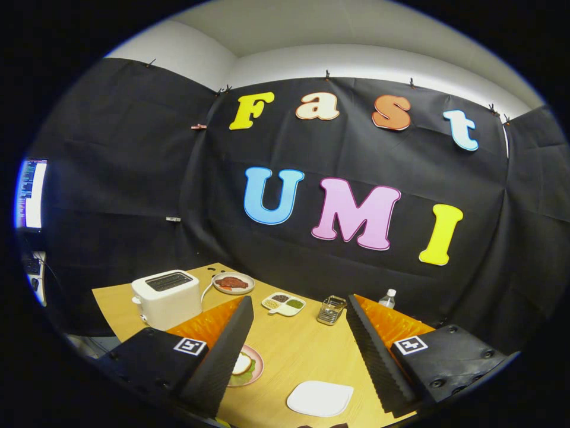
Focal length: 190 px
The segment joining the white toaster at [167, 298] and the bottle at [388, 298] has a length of 67 cm.
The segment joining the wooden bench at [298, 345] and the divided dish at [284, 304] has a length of 24 cm.
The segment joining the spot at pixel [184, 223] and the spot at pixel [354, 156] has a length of 107 cm.
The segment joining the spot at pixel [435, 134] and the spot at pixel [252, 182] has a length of 95 cm.
